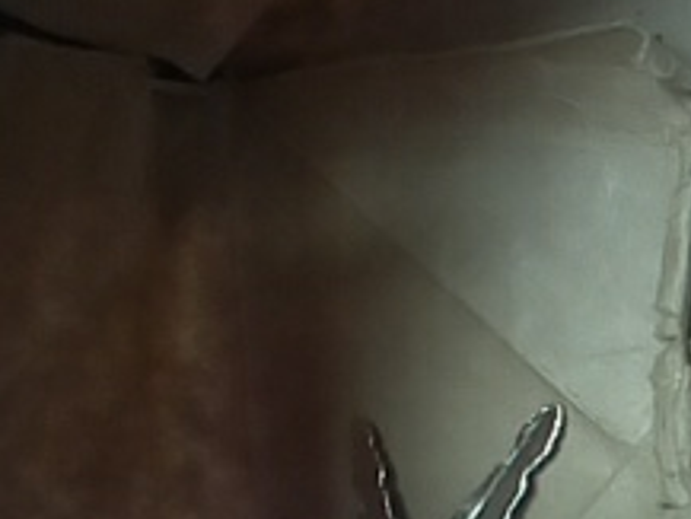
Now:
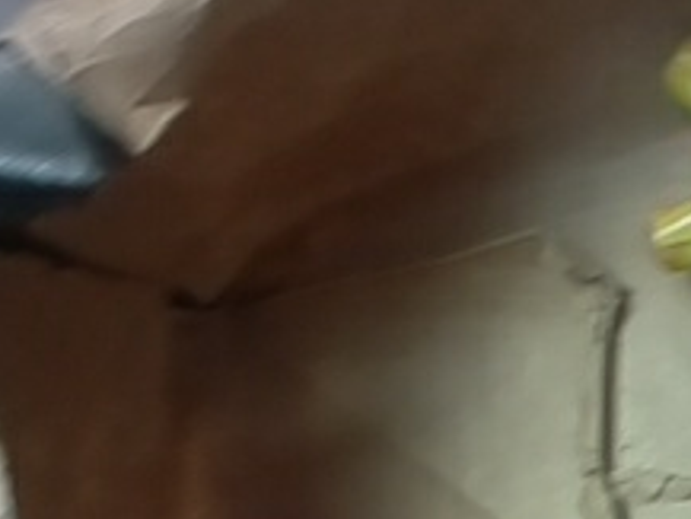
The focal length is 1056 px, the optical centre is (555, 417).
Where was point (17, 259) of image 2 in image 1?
out of view
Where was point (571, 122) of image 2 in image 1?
out of view
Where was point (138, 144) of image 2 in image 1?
out of view
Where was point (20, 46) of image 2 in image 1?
out of view
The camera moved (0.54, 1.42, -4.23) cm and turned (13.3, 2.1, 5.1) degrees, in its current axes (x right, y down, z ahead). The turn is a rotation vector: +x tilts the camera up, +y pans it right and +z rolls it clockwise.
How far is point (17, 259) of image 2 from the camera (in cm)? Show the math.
Match in image 1: out of view, so can't triangulate
Depth by eye ≈ 17.5 cm
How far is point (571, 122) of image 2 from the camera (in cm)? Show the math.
Match in image 1: out of view, so can't triangulate
Depth by eye ≈ 21.6 cm
